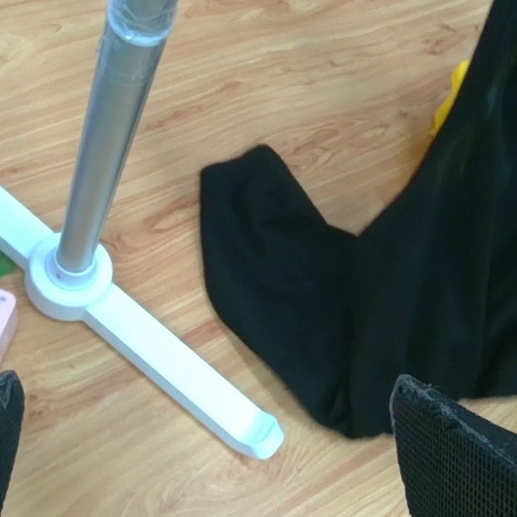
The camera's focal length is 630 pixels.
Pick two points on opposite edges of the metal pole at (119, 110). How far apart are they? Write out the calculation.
True size ≈ 2.2 cm
Opposite edges: (88, 101), (140, 116)
Apparent size = √((140 - 88)² + (116 - 101)²) = 54 px
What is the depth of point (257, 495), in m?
0.446
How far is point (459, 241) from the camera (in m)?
0.386
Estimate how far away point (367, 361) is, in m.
0.444
